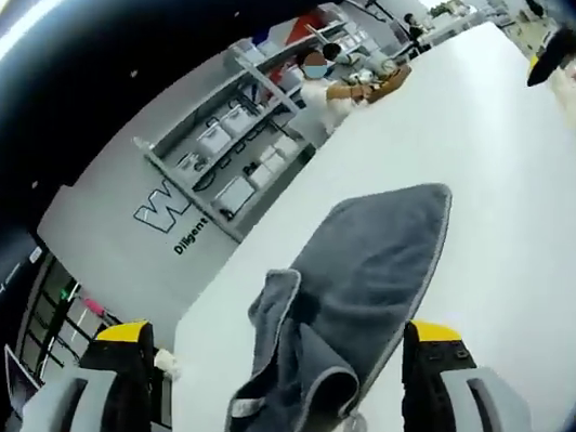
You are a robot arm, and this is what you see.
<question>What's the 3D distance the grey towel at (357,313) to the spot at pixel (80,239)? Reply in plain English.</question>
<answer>My estimate is 2.956 m.</answer>
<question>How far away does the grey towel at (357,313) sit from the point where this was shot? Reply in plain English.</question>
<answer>Depth: 0.279 m.</answer>
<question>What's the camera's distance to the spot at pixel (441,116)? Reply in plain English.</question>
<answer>Around 0.471 m.</answer>
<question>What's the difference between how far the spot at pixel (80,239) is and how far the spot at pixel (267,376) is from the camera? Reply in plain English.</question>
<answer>1.574 m, approximately.</answer>
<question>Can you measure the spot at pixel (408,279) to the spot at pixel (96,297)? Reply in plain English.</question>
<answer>That's roughly 2.964 m.</answer>
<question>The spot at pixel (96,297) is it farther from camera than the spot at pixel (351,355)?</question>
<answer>yes</answer>
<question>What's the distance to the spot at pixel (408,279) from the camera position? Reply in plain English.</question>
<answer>About 0.256 m from the camera.</answer>
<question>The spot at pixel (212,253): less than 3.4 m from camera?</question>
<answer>yes</answer>
